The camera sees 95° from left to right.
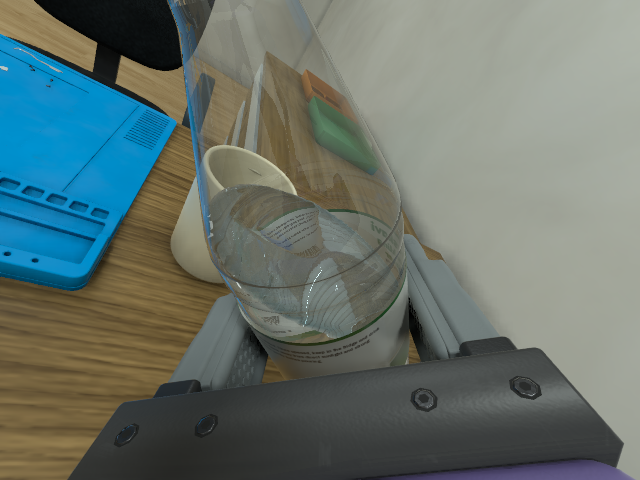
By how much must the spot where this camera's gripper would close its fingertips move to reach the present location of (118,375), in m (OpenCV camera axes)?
(-0.129, 0.066, 0.026)

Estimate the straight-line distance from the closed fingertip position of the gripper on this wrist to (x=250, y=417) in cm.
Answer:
9.8

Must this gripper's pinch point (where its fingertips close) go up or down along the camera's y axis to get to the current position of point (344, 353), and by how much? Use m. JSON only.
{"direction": "down", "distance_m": 0.018}

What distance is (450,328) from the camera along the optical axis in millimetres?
82

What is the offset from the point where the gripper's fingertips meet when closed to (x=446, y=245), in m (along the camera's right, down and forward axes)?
(0.284, -0.004, 0.519)

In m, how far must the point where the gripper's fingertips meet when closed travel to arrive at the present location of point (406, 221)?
0.64

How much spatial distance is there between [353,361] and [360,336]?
0.01 metres

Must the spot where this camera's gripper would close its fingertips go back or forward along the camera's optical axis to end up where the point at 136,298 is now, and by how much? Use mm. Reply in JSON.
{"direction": "forward", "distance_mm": 62}

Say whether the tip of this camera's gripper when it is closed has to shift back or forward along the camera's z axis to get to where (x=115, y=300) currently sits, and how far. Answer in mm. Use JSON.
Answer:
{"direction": "forward", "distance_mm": 53}

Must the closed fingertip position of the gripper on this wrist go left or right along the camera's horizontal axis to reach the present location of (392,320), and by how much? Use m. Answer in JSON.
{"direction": "right", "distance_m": 0.017}

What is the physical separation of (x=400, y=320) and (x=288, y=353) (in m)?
0.04

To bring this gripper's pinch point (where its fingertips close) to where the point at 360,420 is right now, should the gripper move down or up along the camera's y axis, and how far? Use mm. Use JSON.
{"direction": "down", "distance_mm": 16}

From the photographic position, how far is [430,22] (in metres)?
1.06

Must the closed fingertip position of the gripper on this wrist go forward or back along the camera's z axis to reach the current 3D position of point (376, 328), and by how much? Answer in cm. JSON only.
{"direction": "back", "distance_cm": 6.5}

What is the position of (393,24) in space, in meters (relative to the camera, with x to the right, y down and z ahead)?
(0.329, -0.966, 1.313)

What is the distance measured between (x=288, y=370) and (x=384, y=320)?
0.04 metres

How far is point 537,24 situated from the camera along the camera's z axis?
669 millimetres

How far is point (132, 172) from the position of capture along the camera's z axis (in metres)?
0.29

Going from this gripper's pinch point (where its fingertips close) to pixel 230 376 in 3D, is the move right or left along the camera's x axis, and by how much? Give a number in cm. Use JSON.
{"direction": "left", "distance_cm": 3.5}

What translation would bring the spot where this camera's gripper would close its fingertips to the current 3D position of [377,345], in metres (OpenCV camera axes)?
(0.012, 0.017, -0.059)
